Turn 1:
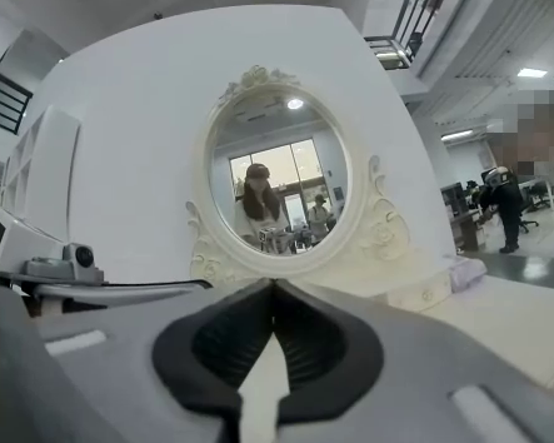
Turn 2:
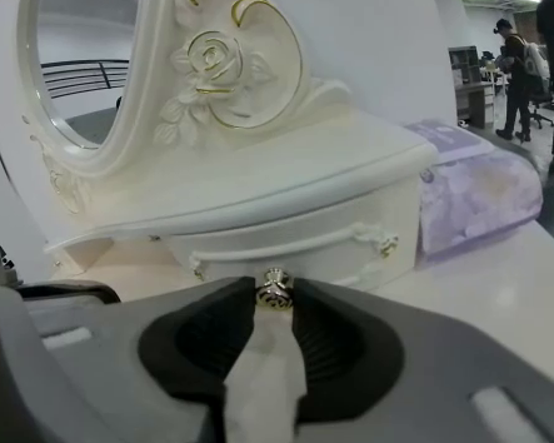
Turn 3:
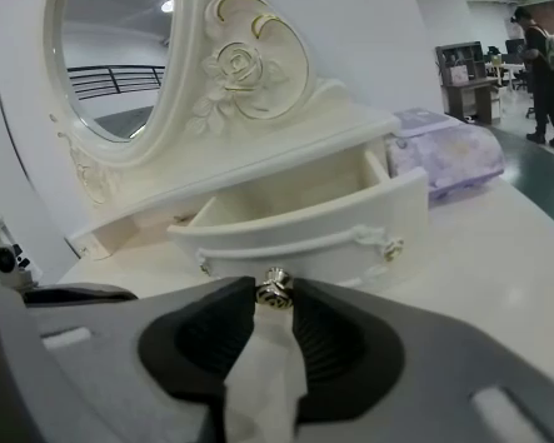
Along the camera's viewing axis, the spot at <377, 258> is 11 centimetres out.
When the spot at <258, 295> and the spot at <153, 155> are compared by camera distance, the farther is the spot at <153, 155>.
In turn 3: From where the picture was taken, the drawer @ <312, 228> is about 10 centimetres away.
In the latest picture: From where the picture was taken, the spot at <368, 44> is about 17 centimetres away.
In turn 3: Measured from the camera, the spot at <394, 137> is 15 centimetres away.
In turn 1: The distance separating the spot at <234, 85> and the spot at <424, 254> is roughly 84 centimetres.
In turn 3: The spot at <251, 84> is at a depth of 20 centimetres.
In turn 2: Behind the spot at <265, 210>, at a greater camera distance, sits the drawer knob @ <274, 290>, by 2 centimetres.
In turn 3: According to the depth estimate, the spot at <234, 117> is 24 centimetres from the camera.
